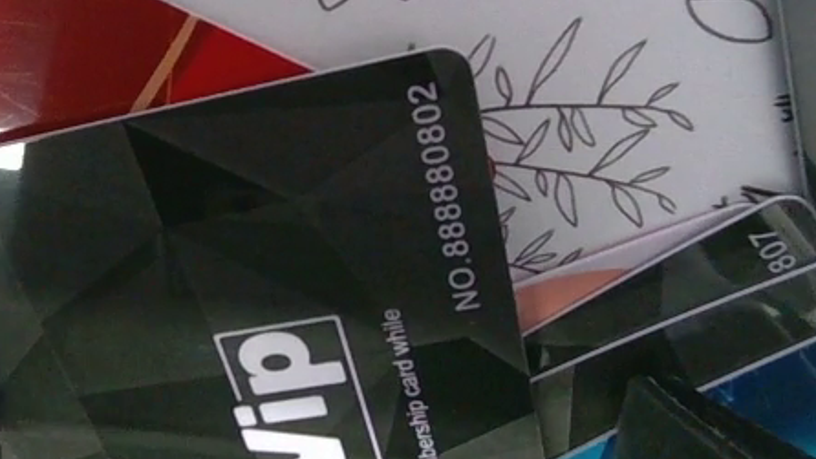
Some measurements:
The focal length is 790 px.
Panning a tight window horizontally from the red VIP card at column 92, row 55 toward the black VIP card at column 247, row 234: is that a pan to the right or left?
right
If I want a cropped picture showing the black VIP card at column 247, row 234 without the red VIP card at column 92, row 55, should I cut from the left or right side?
left
